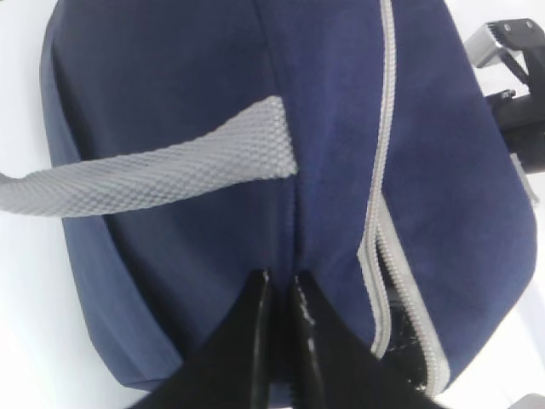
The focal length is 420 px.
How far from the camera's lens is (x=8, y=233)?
21.7 cm

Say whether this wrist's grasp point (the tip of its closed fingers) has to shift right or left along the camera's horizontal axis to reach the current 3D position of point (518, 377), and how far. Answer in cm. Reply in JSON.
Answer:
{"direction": "right", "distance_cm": 20.7}

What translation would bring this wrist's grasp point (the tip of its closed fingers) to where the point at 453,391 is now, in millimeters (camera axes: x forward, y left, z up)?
(204, -136, -118)

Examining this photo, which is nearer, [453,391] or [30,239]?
[30,239]

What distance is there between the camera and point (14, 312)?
0.684 ft

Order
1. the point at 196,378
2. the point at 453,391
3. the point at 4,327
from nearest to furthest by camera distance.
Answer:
the point at 196,378, the point at 4,327, the point at 453,391

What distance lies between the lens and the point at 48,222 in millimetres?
226

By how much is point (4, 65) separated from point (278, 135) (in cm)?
21.5

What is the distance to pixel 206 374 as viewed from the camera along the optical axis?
0.075m

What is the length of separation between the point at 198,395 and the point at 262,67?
0.232ft

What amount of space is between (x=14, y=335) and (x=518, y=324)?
387mm

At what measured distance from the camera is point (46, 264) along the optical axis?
0.724ft

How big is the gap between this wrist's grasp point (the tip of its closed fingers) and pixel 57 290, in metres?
0.153

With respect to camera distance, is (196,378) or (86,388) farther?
(86,388)

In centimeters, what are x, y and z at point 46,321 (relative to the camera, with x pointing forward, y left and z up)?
(21.4, 11.4, -6.6)

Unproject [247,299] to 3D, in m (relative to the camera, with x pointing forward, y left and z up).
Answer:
(0.095, 0.006, -0.025)

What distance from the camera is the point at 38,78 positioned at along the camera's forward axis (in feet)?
0.797

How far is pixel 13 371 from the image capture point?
0.663 ft

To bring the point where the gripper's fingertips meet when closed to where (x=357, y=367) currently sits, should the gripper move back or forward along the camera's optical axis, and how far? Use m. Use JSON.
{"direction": "back", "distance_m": 0.044}

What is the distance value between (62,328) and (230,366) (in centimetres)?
17.5

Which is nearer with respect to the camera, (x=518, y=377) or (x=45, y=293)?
(x=45, y=293)

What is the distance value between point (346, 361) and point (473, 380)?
1.044 ft

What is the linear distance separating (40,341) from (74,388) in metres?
0.029

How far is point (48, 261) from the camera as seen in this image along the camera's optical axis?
22.1 cm

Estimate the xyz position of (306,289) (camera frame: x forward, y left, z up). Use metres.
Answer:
(0.097, -0.008, -0.023)

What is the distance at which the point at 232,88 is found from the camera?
10.4 centimetres

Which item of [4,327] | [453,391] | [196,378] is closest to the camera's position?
[196,378]
